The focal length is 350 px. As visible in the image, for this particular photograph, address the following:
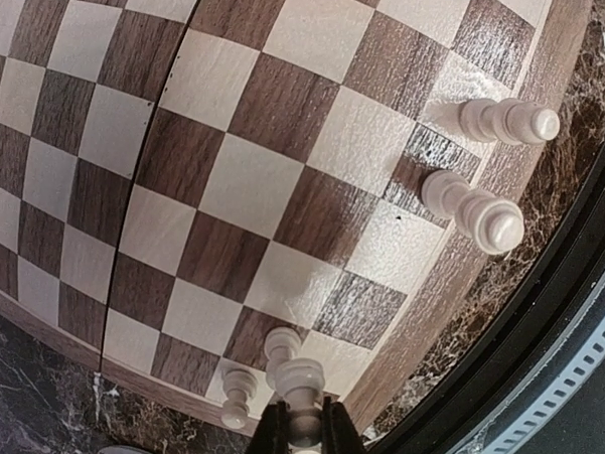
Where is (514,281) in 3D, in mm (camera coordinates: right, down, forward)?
(114, 28, 159)

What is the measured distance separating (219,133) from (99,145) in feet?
0.165

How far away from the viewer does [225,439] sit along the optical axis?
0.199m

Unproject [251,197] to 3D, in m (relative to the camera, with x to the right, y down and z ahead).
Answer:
(-0.018, -0.010, 0.122)

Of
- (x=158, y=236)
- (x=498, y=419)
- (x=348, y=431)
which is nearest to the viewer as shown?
(x=348, y=431)

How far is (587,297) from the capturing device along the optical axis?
16.1cm

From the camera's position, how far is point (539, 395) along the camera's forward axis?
183mm

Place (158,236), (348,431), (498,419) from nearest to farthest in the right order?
(348,431) → (158,236) → (498,419)

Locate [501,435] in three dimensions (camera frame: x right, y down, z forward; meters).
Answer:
(0.149, 0.154, 0.195)

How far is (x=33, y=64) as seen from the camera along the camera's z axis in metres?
0.105

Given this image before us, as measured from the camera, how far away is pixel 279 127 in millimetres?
115

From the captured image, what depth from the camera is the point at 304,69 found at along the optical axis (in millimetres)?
108

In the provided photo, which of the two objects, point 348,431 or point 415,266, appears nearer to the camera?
point 348,431

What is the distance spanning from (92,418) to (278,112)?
0.837 ft

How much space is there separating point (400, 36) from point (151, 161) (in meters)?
0.100

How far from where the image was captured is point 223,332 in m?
0.140

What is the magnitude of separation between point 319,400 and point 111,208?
4.14 inches

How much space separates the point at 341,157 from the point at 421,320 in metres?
0.076

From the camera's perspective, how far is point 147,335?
14.2 cm

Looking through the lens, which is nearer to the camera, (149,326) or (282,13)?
(282,13)

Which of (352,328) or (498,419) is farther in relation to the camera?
(498,419)

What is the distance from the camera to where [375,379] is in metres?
0.148
